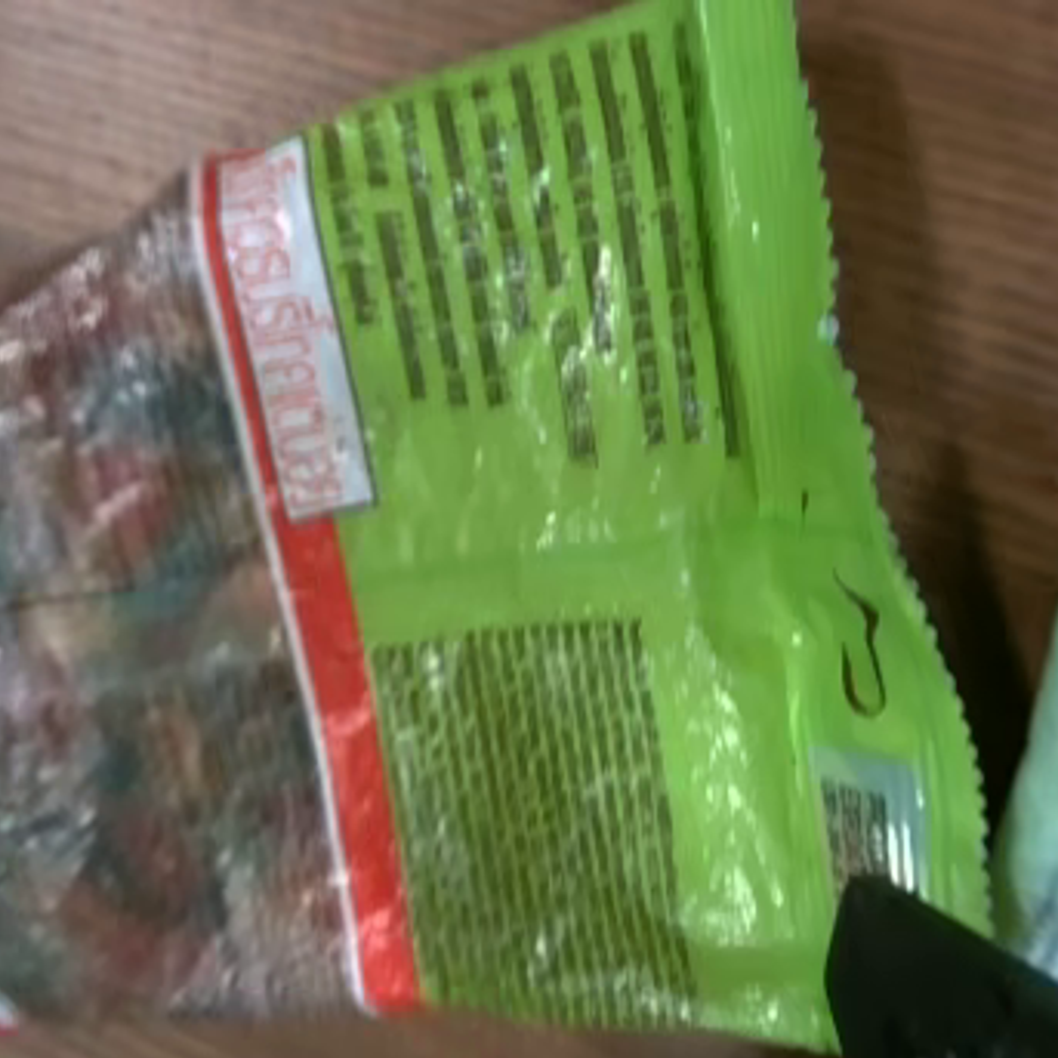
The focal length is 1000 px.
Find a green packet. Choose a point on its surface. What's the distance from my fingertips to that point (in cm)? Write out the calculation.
Where the fingertips would meet: pixel (401, 919), depth ≈ 9.5 cm
Green packet: pixel (374, 606), depth ≈ 12.7 cm
Ahead = object depth - fingertip depth = 12.7 - 9.5 = 3.2 cm
Right of the fingertips ≈ -0.3 cm
Down from the fingertips ≈ -2.8 cm
Distance = √(ahead² + right² + down²) = √(3.2² + (-0.3)² + (-2.8)²) = 4.3 cm
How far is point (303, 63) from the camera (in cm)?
14.6
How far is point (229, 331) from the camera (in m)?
0.124
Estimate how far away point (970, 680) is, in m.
0.136
